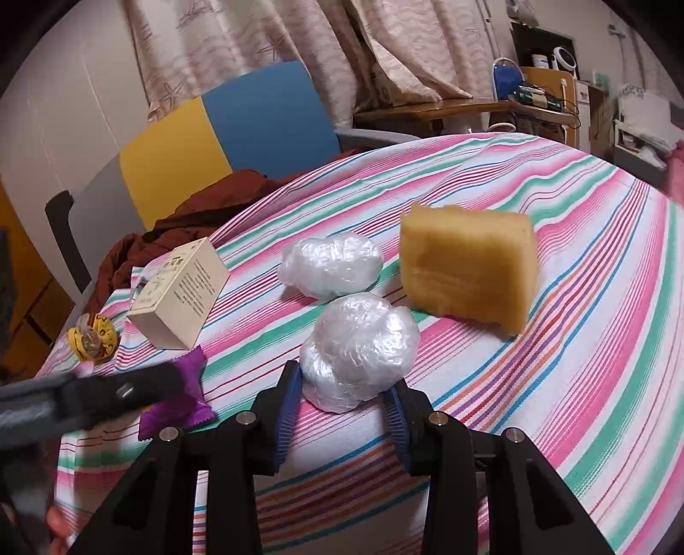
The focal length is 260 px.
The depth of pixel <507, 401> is 9.5 centimeters.
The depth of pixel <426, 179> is 28.3 centimeters.
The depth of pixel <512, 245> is 9.8 centimeters.
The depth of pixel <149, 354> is 20.1 centimeters.
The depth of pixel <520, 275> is 10.0 centimeters.
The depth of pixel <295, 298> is 19.7 centimeters.
